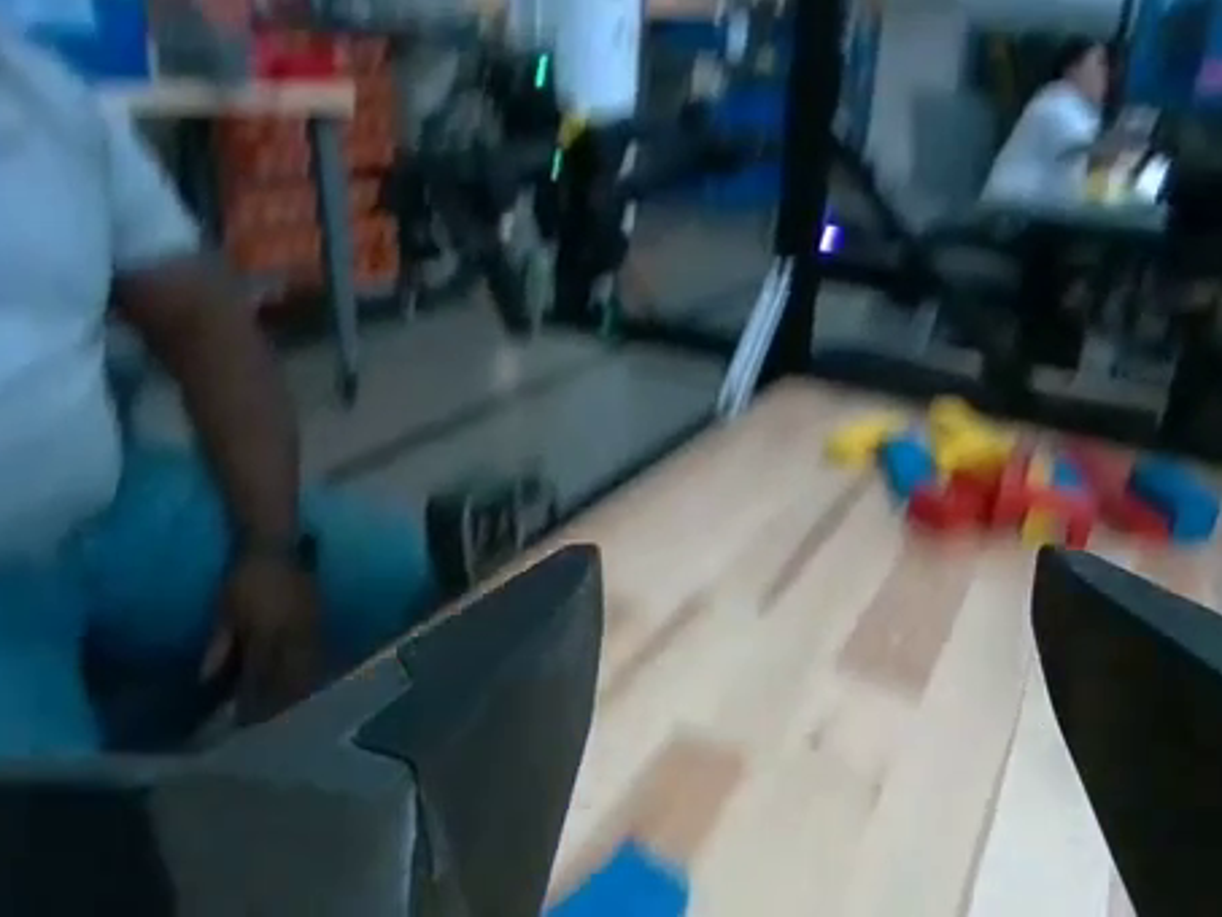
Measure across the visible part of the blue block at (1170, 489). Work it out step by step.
Real size ~ 6.9 cm
Edge pixels: (1144, 459), (1210, 534)
Apparent size = sqrt((1210 - 1144)**2 + (534 - 459)**2) = 100 px
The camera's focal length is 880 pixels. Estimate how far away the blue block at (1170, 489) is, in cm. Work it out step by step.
Distance = focal length * real size / apparent size = 880 * 6.9 / 100 = 60.7 cm
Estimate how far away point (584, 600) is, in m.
0.094
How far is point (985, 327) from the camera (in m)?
0.748
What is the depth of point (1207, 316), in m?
0.542
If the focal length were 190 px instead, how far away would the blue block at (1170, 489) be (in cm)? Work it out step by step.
Distance = focal length * real size / apparent size = 190 * 6.9 / 100 = 13.1 cm
